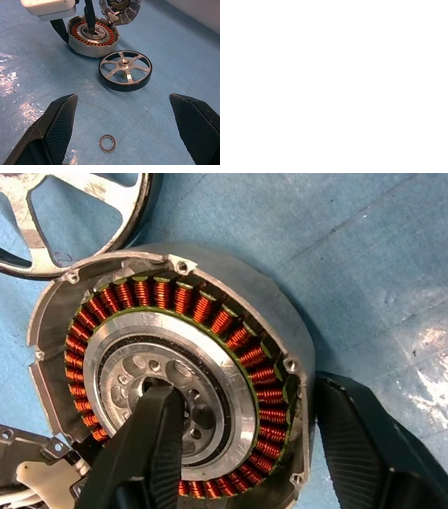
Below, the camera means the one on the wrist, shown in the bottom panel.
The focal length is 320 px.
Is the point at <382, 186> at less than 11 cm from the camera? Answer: Yes.
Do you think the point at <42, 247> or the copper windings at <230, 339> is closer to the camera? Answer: I'd say the copper windings at <230, 339>.
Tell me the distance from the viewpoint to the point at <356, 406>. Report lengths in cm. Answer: 7.8 cm from the camera.
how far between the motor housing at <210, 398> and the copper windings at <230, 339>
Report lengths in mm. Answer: About 19 mm.
